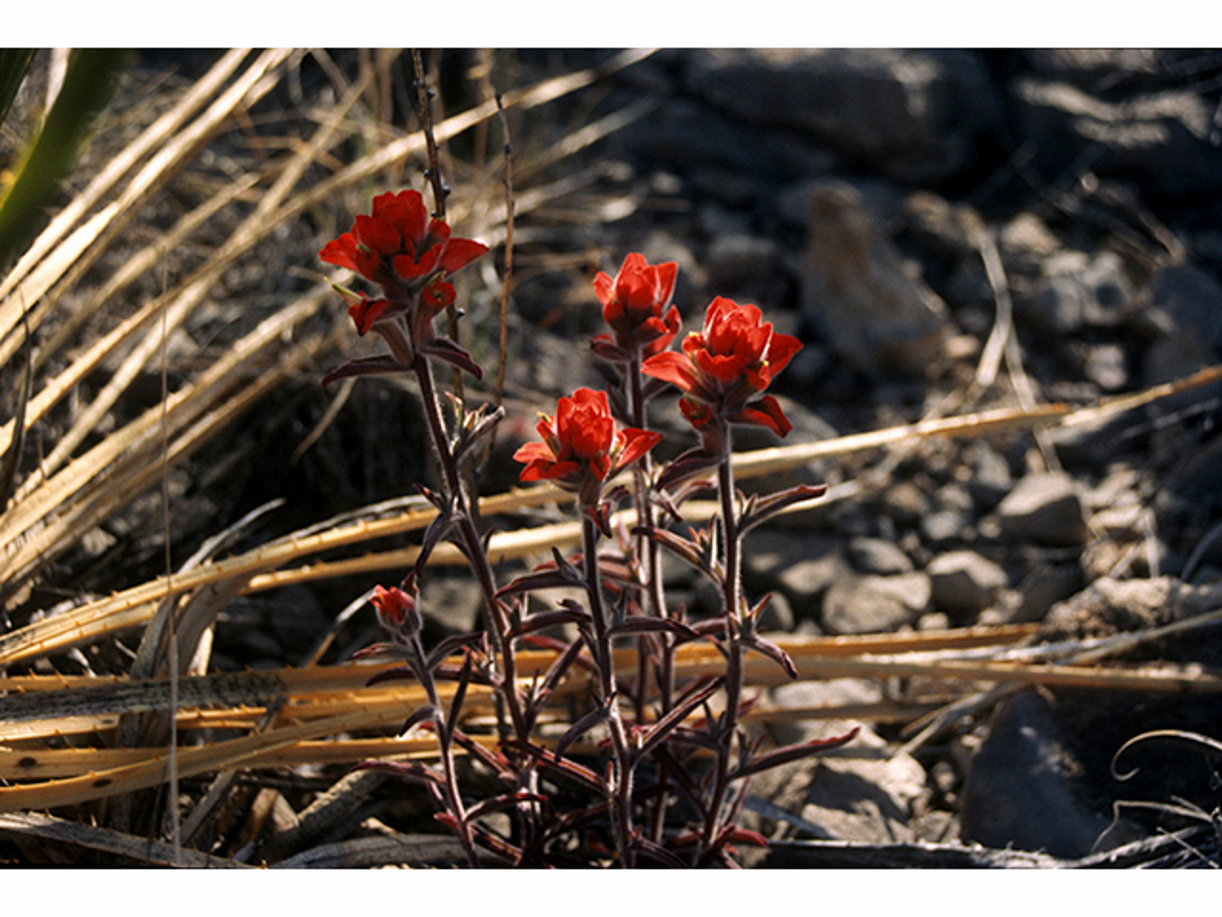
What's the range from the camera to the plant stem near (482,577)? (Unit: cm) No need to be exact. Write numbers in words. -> forty-five centimetres
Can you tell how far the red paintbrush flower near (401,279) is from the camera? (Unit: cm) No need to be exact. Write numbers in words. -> forty centimetres
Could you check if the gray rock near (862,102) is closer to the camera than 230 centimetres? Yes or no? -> yes
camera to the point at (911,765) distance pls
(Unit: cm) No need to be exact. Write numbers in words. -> fifty-nine centimetres
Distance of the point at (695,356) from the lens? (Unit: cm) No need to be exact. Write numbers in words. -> forty-one centimetres
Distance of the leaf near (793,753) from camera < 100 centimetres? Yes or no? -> yes
